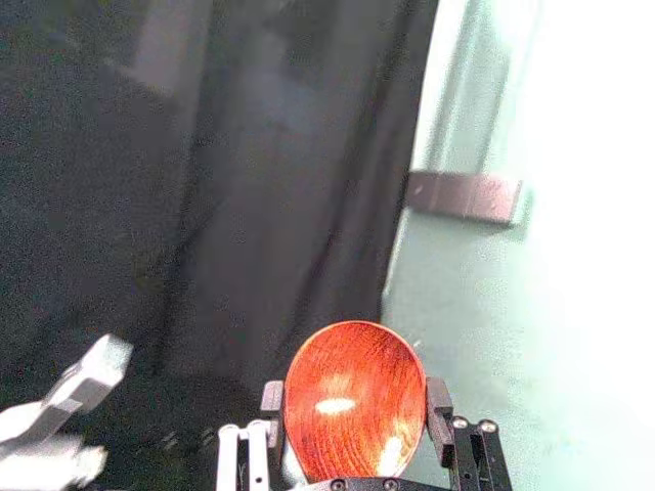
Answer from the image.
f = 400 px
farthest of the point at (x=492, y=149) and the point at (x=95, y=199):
the point at (x=492, y=149)
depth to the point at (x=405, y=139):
92.9 centimetres
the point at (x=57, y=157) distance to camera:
65.6 centimetres
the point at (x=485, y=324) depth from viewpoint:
78.4 centimetres
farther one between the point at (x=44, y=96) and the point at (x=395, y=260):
the point at (x=395, y=260)
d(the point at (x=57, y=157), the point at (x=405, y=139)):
68.8 centimetres
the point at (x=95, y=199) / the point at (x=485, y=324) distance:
75.2 centimetres
